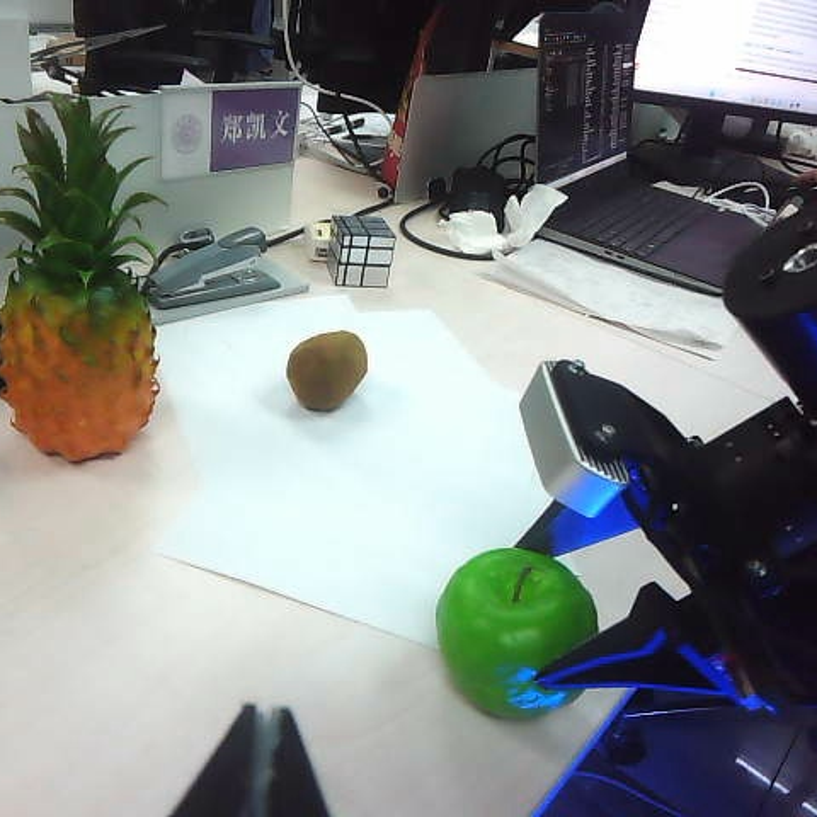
> How far sideways must you move the gripper to be aligned with the pineapple in mm?
155 millimetres left
> How far sideways must you move the gripper to be aligned with the apple in mm?
90 millimetres right
> I want to know how far the apple is from the camera. Use mm.
371 millimetres
